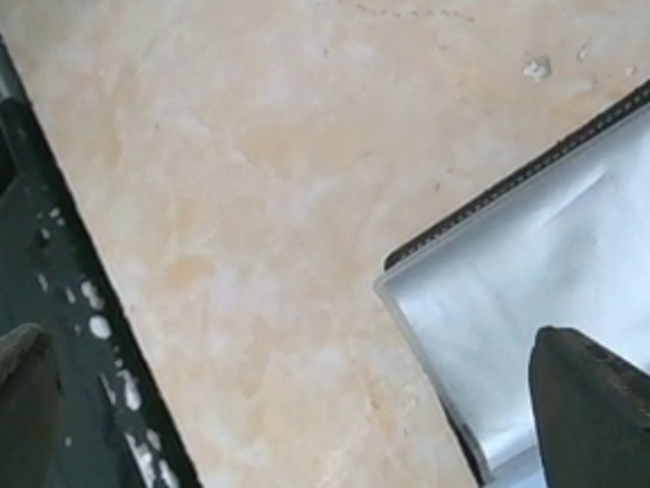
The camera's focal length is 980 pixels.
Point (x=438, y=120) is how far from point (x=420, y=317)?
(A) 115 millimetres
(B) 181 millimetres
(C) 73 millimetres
(C)
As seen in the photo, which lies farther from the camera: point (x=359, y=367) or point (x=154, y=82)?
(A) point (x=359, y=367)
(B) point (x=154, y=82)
(B)
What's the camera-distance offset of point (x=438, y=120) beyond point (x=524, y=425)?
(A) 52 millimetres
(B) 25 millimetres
(A)
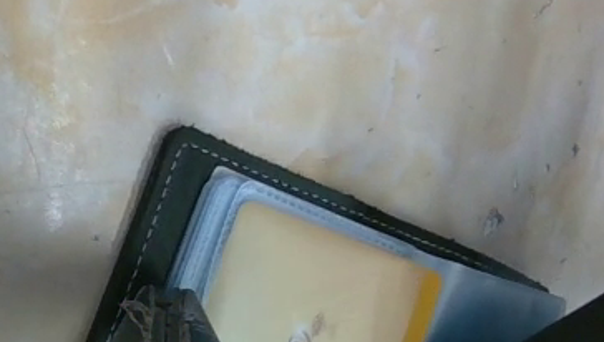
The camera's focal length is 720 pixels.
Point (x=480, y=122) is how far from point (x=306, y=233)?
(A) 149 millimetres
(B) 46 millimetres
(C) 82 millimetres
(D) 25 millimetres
(C)
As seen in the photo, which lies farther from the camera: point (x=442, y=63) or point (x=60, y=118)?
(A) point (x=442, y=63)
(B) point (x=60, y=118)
(A)
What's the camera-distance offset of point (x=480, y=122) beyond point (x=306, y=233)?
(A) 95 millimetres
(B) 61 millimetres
(B)
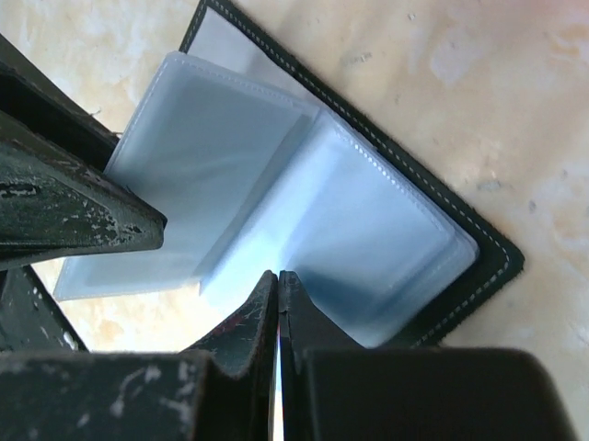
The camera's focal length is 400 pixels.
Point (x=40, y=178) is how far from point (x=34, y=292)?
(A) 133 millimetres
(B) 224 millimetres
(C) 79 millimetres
(B)
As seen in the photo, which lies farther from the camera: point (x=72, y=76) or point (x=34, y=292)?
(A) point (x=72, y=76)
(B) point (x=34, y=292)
(B)
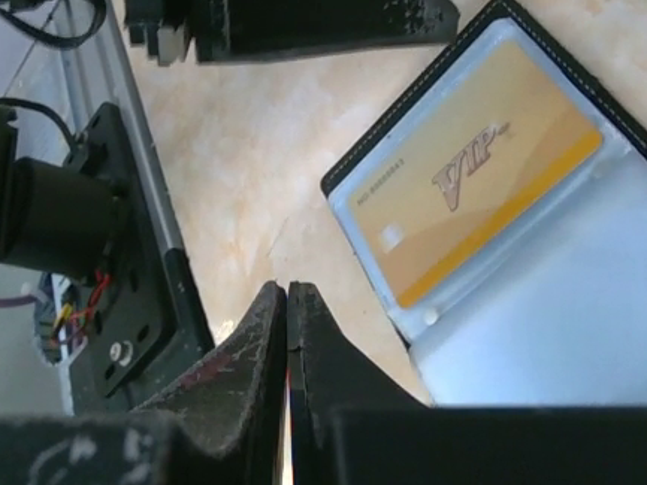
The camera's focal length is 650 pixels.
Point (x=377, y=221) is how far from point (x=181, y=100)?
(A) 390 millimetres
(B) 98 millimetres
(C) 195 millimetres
(C)
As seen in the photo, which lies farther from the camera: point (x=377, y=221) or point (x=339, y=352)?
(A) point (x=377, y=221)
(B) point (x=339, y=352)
(A)
